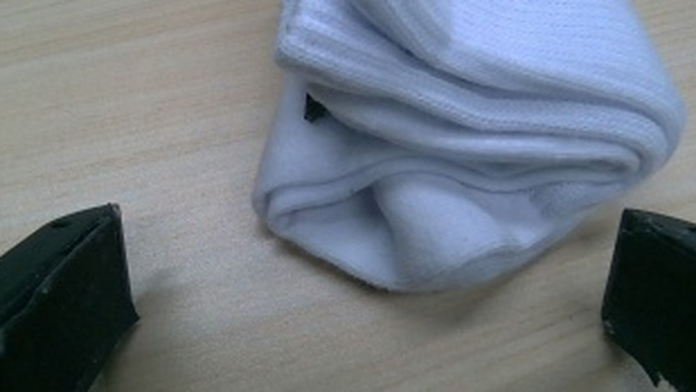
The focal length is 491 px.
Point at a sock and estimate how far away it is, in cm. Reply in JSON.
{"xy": [469, 100], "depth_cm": 8.0}
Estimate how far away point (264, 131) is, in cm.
11.7
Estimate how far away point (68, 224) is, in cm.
7.7
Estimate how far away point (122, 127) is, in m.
0.12
